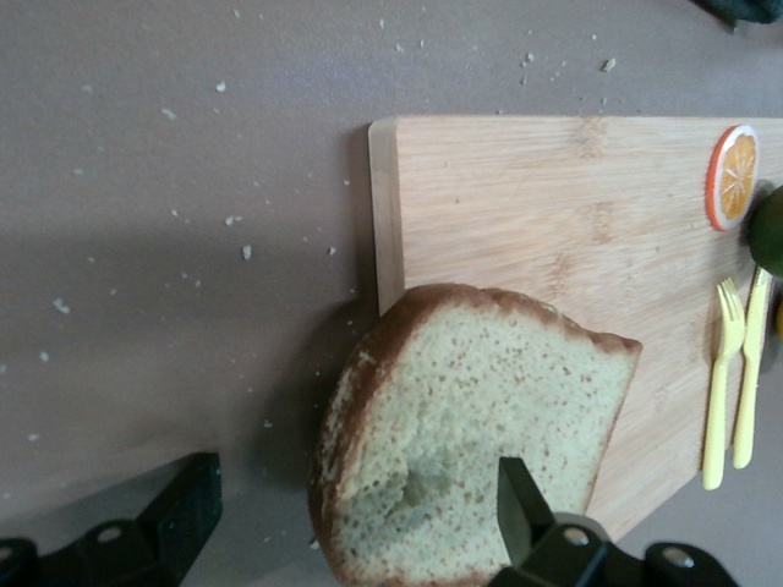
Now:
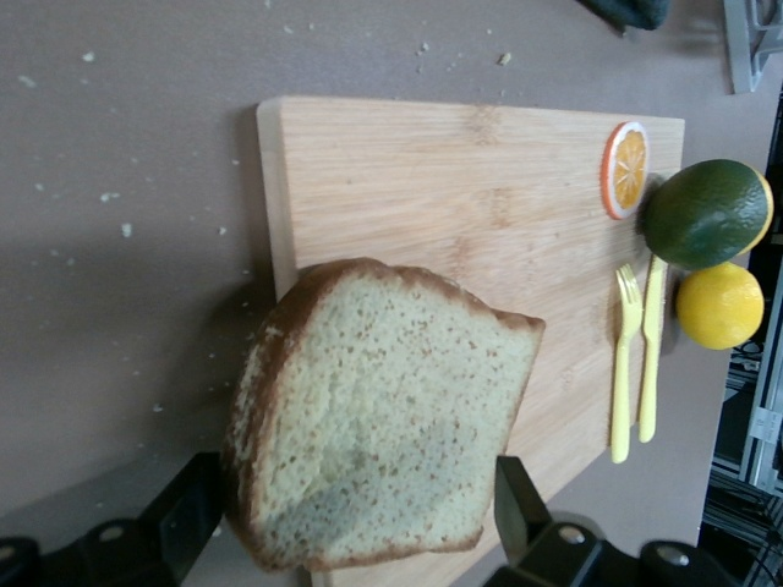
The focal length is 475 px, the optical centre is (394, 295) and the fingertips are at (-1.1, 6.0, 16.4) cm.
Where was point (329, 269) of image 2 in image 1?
[426, 298]
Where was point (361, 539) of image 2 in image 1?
[443, 564]
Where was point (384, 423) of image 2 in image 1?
[472, 451]
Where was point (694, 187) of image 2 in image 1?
out of view
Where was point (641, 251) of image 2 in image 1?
[744, 263]
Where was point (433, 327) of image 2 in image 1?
[528, 354]
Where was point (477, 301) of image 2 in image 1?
[574, 326]
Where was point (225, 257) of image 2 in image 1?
[334, 277]
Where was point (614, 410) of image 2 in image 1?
[708, 432]
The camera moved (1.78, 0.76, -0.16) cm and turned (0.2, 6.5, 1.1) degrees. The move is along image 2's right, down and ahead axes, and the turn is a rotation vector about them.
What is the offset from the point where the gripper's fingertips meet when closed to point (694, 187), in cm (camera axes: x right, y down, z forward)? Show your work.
Same point in image 1: out of view, so can't triangulate
Depth ≈ 28.5 cm
Right of the camera ≈ 18.2 cm
Down from the camera ≈ -6.6 cm
From the fingertips = (right, down, depth) - fingertips = (18.2, -6.6, 28.5) - (-1.1, 6.0, 16.4) = (19.3, -12.6, 12.1) cm
Between the fingers? no
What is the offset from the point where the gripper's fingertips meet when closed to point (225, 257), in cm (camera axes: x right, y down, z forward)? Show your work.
Same point in image 1: (334, 277)
Lens distortion: small
Corrected for the turn = (334, 277) rotated by (-0.2, -6.5, -1.1) degrees = (278, 280)
Disparity in x = 278 - 225 = 53 px
Pixels from centre = 278 - 394 = -116 px
Depth = (focal length · move right - pixels from centre · move ahead) / disparity = (475 · 1.78 - (-116) · (-0.16)) / 53 = (845.5 - 18.56) / 53 = 826.94 / 53 = 15.6 cm
Right of the camera = (x - centre x) · depth / focal length = (225 - 394) · 15.6 / 475 = -5.6 cm
Down from the camera = (y - centre y) · depth / focal length = (257 - 295) · 15.6 / 475 = -1.2 cm
From the fingertips = (right, down, depth) - fingertips = (-5.6, -1.2, 15.6) - (-1.1, 6.0, 16.4) = (-4.5, -7.2, -0.8) cm
Between the fingers? no
